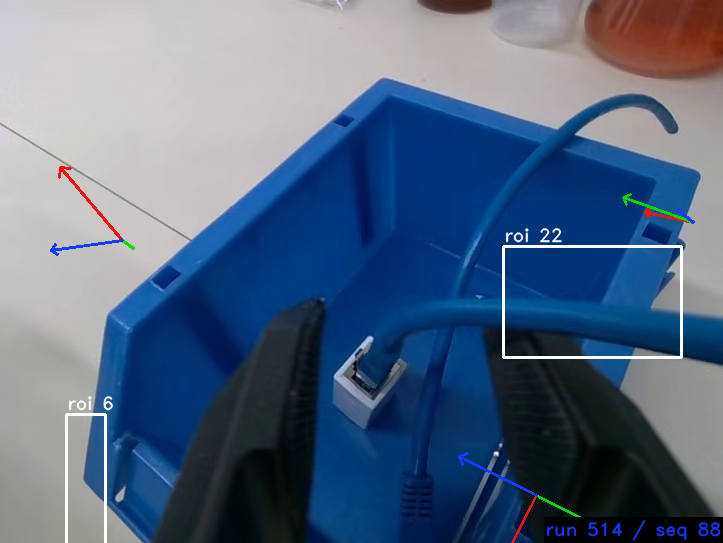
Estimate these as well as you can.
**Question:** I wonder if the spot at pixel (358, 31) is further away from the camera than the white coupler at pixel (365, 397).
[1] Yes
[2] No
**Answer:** 1

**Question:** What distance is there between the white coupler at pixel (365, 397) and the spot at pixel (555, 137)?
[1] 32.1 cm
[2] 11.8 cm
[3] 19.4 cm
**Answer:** 2

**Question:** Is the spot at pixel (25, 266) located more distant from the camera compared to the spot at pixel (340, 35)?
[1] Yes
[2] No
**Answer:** 2

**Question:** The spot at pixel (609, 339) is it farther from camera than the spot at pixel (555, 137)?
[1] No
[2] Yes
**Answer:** 1

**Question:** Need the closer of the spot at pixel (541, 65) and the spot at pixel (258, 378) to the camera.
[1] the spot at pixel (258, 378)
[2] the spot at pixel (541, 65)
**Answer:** 1

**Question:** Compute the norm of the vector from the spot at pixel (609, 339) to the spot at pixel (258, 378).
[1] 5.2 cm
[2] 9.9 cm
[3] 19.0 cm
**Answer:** 1

